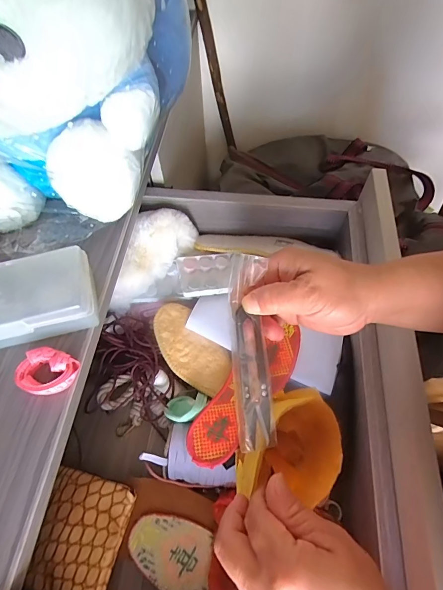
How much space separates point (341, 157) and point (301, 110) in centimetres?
32.4

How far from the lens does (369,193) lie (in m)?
0.475

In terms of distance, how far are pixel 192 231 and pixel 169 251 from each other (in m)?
0.051

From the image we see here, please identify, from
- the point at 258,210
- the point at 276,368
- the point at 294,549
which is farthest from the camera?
the point at 258,210

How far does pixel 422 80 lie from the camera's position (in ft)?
2.585

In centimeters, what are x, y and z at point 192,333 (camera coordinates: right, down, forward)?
(-4.0, 5.3, 47.7)

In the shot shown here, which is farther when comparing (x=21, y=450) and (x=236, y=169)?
(x=236, y=169)

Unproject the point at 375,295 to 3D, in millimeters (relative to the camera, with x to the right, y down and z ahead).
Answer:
(109, 1, 245)

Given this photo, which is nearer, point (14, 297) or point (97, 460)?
point (14, 297)

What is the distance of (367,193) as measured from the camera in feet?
1.575

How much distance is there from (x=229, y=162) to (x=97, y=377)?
55.3 cm

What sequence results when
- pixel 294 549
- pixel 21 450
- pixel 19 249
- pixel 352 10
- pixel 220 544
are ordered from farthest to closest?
pixel 352 10 → pixel 19 249 → pixel 21 450 → pixel 220 544 → pixel 294 549

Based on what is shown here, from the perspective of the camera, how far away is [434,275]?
0.827 feet

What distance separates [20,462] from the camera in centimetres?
28.4

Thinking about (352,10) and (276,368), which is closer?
(276,368)

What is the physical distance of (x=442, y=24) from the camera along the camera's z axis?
624mm

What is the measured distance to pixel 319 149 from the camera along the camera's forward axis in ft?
2.503

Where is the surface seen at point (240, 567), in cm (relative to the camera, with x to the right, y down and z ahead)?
(1.1, 16.2, 20.6)

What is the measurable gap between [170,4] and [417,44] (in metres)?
0.605

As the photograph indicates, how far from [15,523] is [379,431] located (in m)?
0.330

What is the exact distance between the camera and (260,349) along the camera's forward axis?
0.860ft

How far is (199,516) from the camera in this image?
401 mm

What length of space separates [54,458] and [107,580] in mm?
169
